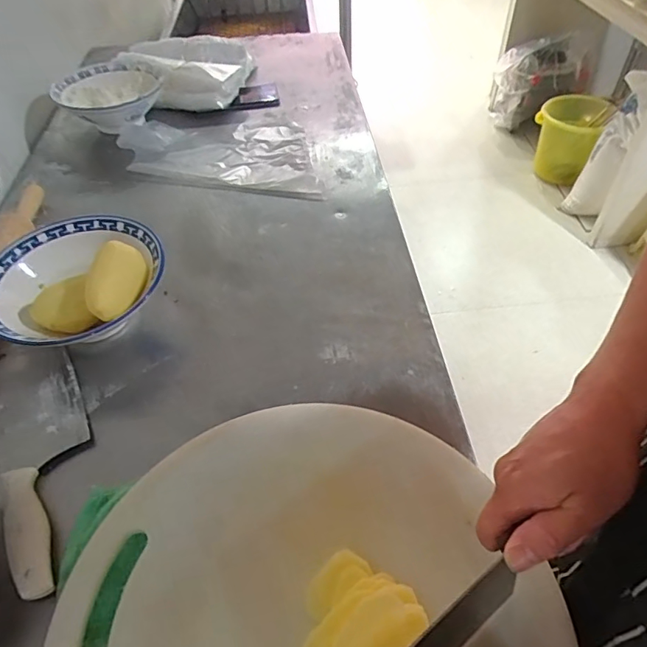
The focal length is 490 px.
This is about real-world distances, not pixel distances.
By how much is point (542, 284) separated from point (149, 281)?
64.84 inches

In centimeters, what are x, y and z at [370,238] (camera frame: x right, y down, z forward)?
(6.6, -11.9, 68.4)

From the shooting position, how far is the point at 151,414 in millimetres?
502

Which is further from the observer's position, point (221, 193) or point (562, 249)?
point (562, 249)

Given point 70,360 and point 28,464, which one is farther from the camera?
point 70,360

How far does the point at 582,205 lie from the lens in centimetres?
205.2

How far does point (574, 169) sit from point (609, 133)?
36.4 centimetres

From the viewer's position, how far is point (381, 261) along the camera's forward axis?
25.37 inches

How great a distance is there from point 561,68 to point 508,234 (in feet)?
3.354

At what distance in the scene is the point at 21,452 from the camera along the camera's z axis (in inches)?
18.32

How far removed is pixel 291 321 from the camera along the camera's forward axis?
0.583m

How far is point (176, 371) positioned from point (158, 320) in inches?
3.42

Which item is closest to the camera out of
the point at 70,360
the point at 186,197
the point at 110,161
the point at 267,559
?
the point at 267,559

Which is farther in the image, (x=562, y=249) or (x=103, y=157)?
(x=562, y=249)

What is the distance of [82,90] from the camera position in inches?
33.13

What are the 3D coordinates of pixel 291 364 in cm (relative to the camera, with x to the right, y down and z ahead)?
(-3.5, 4.5, 53.7)

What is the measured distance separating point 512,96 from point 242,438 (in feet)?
8.702

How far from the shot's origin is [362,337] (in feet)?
1.836

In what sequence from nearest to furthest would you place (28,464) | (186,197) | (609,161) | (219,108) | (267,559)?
(267,559) < (28,464) < (186,197) < (219,108) < (609,161)

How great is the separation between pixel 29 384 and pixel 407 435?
402 millimetres

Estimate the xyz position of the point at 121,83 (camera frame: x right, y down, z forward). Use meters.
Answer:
(-0.373, -0.442, 0.899)

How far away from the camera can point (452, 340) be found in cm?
166.2

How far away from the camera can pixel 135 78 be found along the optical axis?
2.925 feet
